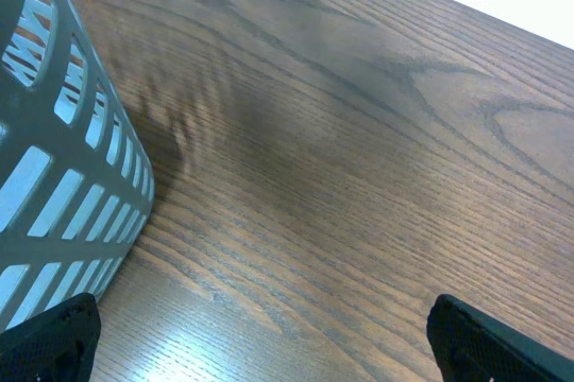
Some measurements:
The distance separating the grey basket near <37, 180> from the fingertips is 7.4 cm.
